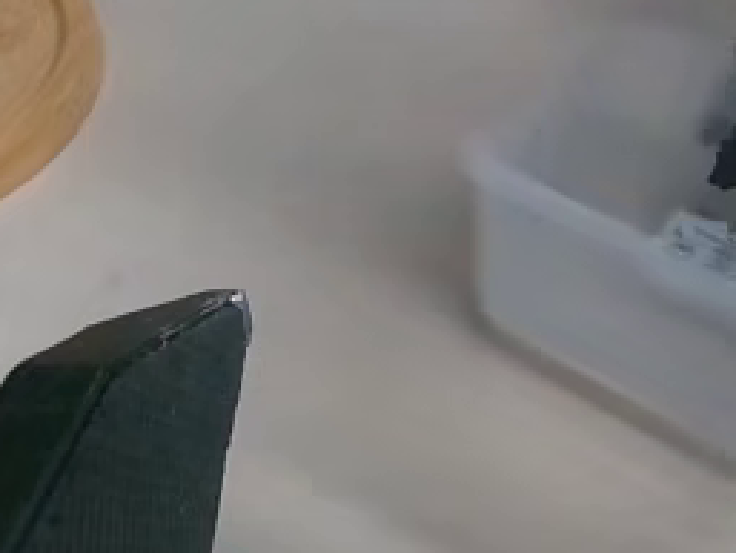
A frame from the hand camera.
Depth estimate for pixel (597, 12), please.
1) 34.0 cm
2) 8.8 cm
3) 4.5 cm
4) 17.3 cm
1
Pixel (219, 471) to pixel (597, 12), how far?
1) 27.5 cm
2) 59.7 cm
1
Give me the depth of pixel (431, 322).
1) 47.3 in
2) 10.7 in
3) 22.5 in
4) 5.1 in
2
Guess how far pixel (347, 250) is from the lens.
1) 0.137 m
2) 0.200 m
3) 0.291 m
3
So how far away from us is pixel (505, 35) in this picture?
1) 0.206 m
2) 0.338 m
2
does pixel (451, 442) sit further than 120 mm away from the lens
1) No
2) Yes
2
